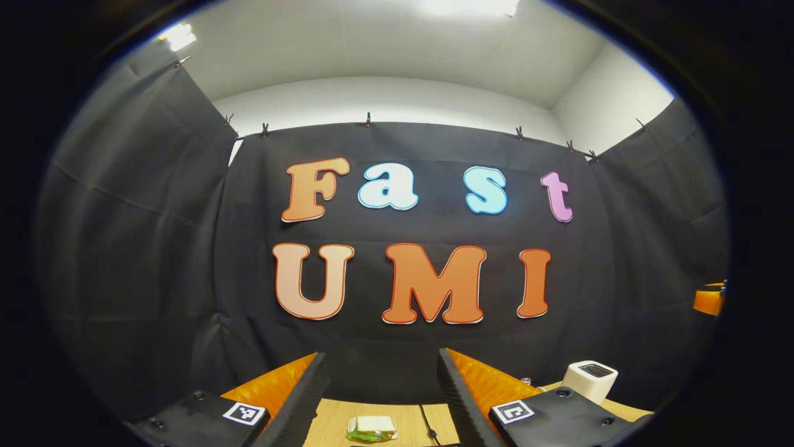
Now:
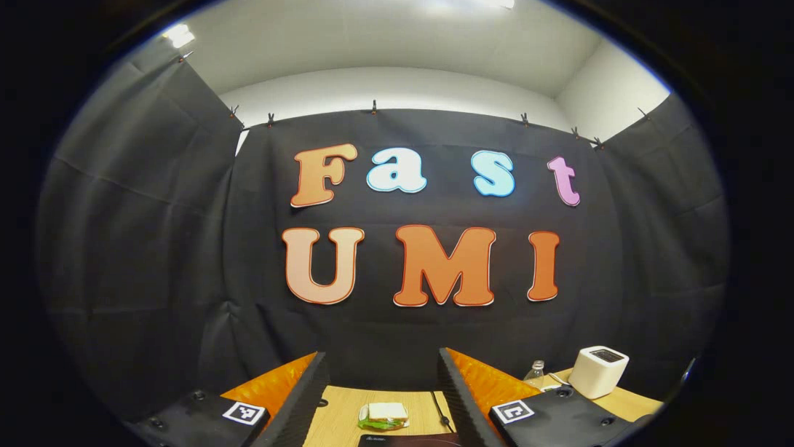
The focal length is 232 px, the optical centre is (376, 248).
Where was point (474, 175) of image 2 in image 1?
[466, 192]
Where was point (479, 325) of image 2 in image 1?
[468, 341]
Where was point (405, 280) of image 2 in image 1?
[394, 298]
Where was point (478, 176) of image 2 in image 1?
[470, 193]
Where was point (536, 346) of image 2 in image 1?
[524, 361]
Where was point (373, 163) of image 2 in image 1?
[365, 178]
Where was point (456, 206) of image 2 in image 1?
[447, 224]
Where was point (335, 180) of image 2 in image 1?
[327, 196]
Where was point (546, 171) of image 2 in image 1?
[539, 187]
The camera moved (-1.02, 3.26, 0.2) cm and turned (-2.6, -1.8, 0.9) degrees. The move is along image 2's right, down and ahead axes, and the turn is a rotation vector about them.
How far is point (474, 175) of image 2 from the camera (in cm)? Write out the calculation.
Same point in image 1: (466, 192)
Lens distortion: too large to triangulate
Estimated depth ≈ 87.6 cm
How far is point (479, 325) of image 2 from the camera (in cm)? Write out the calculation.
Same point in image 1: (468, 341)
Lens distortion: too large to triangulate
Estimated depth ≈ 77.6 cm
